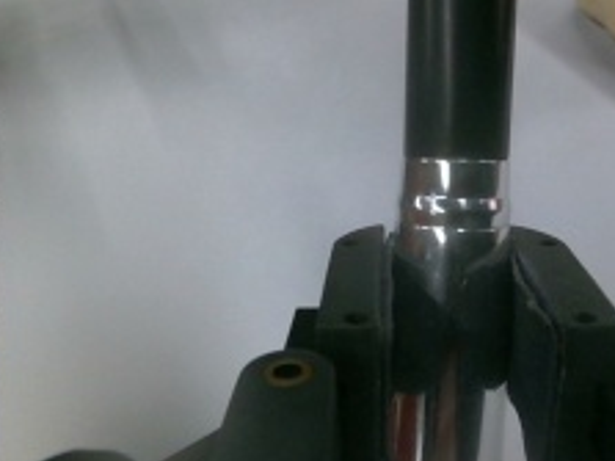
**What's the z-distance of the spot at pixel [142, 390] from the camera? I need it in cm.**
21.9 cm

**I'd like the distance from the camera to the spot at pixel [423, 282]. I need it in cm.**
7.9 cm

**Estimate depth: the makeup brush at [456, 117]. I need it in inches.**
2.8 in

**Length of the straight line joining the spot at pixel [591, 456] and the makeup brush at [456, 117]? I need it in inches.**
1.8 in

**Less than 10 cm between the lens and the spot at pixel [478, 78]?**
yes

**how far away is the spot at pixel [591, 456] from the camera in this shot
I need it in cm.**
7.1 cm

